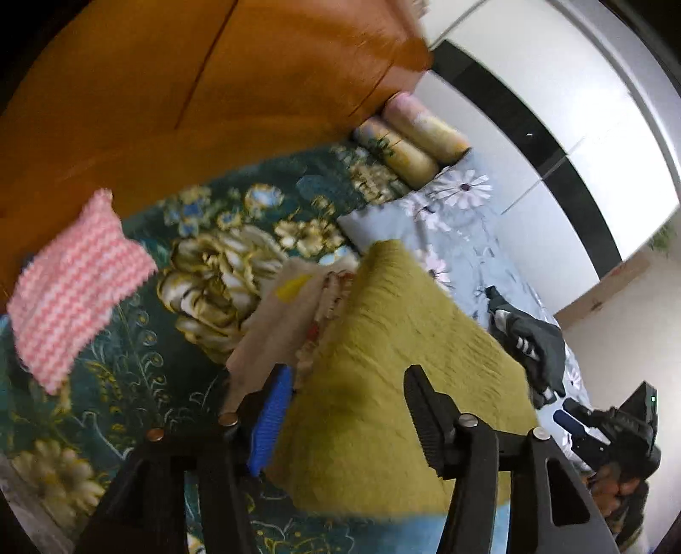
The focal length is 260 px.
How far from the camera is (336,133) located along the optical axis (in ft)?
2.458

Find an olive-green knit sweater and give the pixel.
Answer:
[395,362]

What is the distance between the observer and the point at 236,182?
1.446 feet

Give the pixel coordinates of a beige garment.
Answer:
[280, 323]

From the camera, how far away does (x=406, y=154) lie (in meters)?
0.895

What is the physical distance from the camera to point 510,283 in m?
1.080

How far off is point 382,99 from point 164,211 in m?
0.884

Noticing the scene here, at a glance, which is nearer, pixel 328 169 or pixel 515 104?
pixel 328 169

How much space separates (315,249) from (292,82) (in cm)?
33.2

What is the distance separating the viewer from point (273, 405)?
0.085 metres

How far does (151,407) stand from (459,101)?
1.872m

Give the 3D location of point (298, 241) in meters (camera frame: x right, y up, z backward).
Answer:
(-0.083, 0.103, -0.455)

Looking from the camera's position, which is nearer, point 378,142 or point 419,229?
point 419,229

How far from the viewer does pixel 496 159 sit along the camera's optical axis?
1.292 meters

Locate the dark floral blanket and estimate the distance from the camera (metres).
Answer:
(170,366), 0.231 metres

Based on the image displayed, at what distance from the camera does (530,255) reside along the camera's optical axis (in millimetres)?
1548

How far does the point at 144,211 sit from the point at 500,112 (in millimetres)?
1808

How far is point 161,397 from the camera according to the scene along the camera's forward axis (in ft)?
0.682

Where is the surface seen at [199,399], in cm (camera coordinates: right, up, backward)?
(-15.6, -10.7, -23.5)
